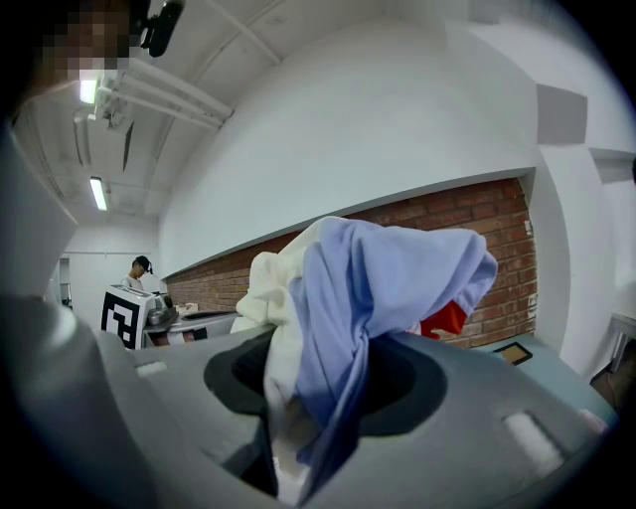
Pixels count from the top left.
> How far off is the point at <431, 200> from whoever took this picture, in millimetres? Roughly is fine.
518mm.
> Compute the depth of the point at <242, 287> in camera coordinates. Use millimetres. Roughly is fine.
1058mm.
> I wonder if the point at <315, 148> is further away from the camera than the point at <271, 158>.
No.
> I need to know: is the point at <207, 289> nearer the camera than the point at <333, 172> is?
No.
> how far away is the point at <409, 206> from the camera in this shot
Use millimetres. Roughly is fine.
560mm.
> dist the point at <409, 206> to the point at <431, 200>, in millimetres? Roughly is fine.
95mm.
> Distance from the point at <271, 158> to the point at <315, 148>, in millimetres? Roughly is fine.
283mm.
